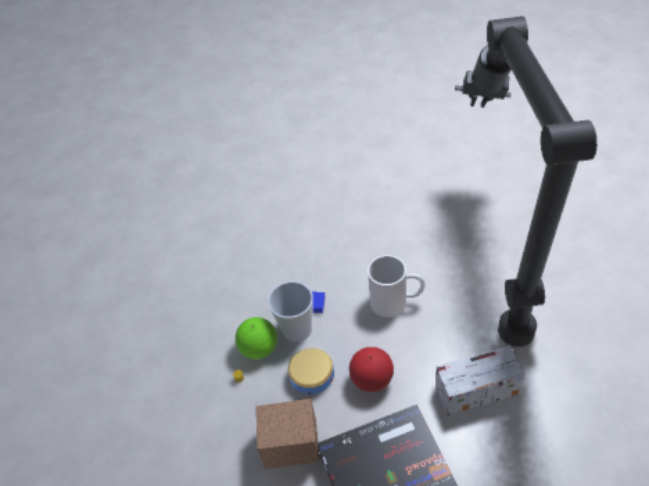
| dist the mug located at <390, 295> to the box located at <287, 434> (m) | 0.34 |
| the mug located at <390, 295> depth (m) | 1.37 |
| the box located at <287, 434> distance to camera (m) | 1.20 |
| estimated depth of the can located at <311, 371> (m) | 1.32 |
